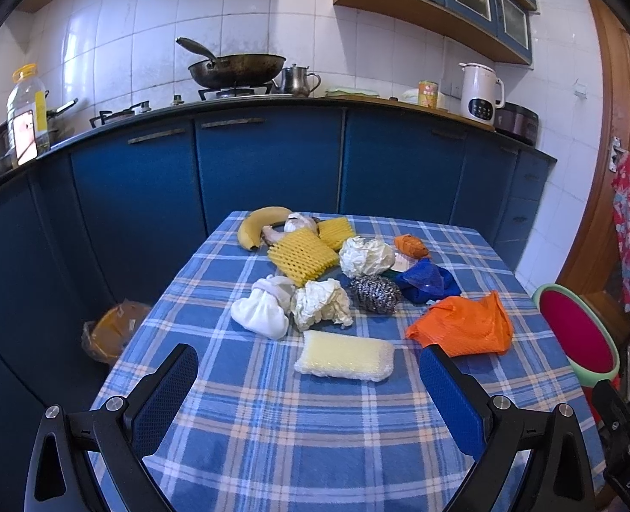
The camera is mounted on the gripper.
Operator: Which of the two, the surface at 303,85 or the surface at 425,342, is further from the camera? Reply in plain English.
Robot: The more distant is the surface at 303,85.
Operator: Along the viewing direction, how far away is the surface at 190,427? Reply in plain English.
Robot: That's 0.165 metres.
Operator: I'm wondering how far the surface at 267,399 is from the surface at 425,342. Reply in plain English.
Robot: approx 0.155 metres
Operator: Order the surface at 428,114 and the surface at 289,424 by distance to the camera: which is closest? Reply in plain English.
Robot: That would be the surface at 289,424.
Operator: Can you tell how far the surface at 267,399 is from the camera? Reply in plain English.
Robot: Its depth is about 0.199 metres.
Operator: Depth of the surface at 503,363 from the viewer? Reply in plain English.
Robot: It's 0.223 metres away.
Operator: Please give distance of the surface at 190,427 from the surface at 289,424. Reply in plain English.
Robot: They're about 0.084 metres apart.
